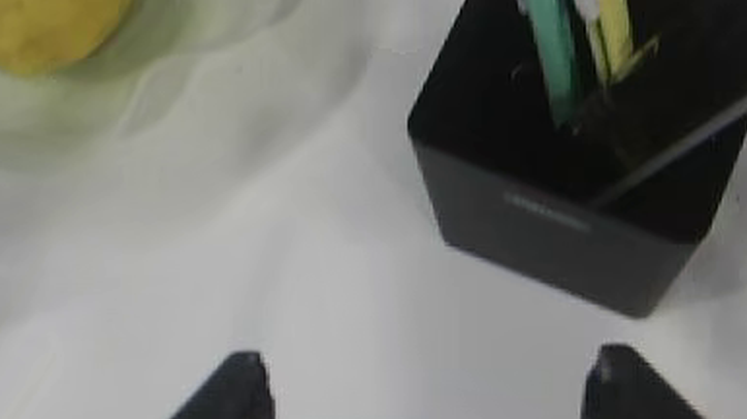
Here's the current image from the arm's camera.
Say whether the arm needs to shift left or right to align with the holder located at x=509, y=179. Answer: right
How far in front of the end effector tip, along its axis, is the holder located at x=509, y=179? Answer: 99 mm
